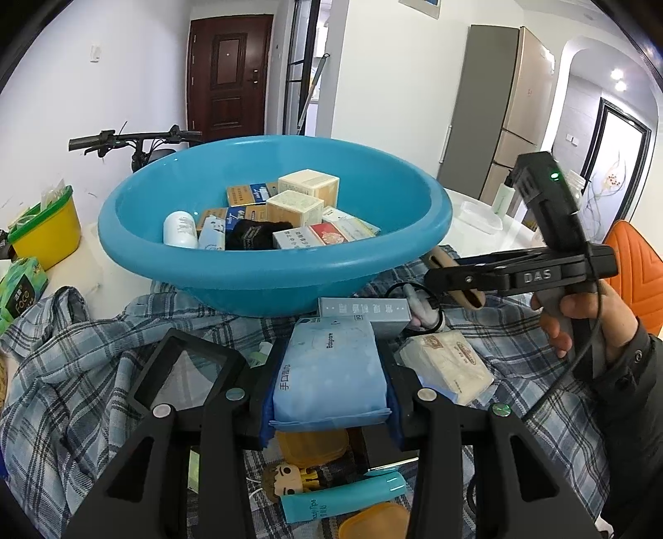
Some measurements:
Along the camera's viewing axis, the surface at <222, 108> is two hundred eighty-nine centimetres out.
The surface at <424, 348> lies at roughly fourteen centimetres from the camera.
The distance of the surface at <495, 161> from the surface at <541, 256> is about one hundred sixty-four centimetres.
For the surface at <495, 161> versus the surface at <129, 335>, the deeper object is the surface at <495, 161>.
A straight line from the surface at <222, 108> to the surface at <240, 244> would be three hundred ninety-four centimetres long.
